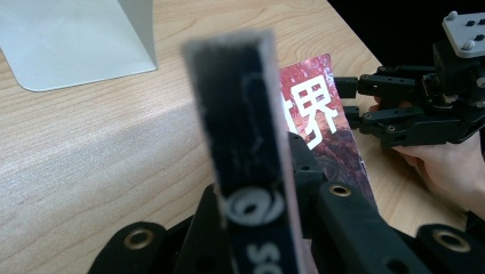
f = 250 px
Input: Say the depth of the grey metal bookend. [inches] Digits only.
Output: 6.5
